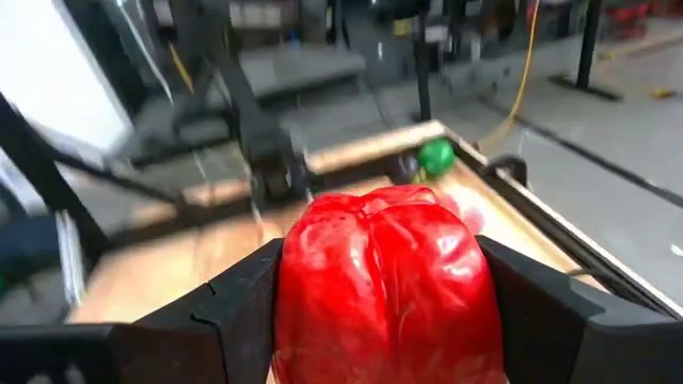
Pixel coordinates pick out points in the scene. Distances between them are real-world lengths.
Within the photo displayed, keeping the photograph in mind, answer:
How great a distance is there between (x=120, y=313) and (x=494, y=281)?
1.990ft

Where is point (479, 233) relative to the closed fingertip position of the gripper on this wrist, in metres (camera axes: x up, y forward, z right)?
(-0.043, 0.405, 0.185)

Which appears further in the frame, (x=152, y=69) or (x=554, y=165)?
(x=152, y=69)

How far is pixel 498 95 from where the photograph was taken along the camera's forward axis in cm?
313.9

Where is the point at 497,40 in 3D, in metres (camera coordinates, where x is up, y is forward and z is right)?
(1.552, 3.508, 1.528)

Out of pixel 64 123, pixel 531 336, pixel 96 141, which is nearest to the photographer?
pixel 531 336

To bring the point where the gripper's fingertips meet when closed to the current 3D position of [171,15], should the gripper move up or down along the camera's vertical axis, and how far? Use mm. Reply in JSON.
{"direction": "up", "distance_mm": 189}

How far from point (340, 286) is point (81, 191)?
72.9cm

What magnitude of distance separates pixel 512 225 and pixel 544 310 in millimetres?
489

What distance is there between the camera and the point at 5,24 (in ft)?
7.668

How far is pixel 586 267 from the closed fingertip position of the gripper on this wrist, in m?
0.429

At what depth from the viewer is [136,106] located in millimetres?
3304

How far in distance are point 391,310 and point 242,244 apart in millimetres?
566

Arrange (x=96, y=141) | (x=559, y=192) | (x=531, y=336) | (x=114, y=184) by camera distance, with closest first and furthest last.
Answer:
(x=531, y=336), (x=114, y=184), (x=559, y=192), (x=96, y=141)

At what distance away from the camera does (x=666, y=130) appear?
7.082 ft

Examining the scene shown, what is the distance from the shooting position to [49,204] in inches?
23.00

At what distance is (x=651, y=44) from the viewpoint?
3389mm

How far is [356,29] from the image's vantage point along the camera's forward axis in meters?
3.393

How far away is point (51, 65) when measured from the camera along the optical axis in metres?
2.600

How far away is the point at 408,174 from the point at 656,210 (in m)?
1.692

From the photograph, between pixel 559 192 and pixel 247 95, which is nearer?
pixel 247 95

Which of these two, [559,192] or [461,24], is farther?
[461,24]

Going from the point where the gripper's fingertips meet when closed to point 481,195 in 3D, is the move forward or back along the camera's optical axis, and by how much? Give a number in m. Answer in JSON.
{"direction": "forward", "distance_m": 0.475}

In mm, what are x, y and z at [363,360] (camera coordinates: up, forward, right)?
(-38, 77, 3)

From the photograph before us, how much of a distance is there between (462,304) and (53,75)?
11.504 ft

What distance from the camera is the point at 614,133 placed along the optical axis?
2.243 meters

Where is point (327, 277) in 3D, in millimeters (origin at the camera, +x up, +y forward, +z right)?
(-20, 80, -5)
